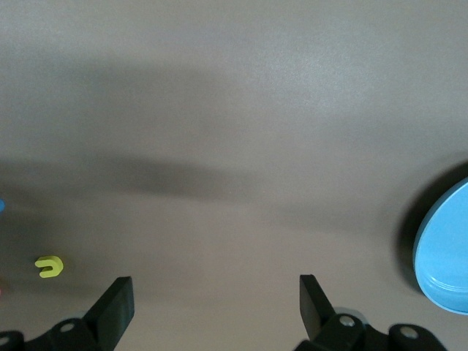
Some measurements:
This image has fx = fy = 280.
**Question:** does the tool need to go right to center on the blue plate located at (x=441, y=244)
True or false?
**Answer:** True

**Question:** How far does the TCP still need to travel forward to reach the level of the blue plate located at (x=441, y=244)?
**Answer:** Estimated 6 in.

